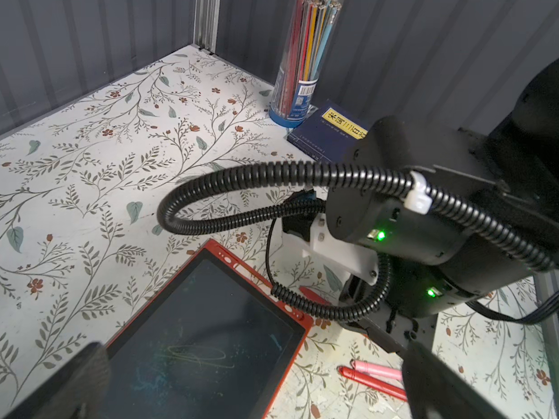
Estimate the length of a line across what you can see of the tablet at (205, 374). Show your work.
True size ≈ 14.5 cm
Endpoints: (121, 330), (268, 408)
Size in pixels = √((268 - 121)² + (408 - 330)²) = 166 px
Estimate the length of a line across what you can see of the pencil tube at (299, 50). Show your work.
True size ≈ 6.0 cm
Endpoints: (284, 46), (322, 58)
Size in pixels = √((322 - 284)² + (58 - 46)²) = 40 px
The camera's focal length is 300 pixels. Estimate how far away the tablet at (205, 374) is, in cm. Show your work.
Distance from the camera = focal length · true size / size in pixels = 300 · 14.5 / 166 = 26.2 cm
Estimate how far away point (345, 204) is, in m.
0.163
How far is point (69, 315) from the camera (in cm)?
27.8
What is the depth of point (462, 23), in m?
0.470
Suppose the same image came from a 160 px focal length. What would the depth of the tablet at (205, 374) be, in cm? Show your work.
Distance from the camera = focal length · true size / size in pixels = 160 · 14.5 / 166 = 14.0 cm
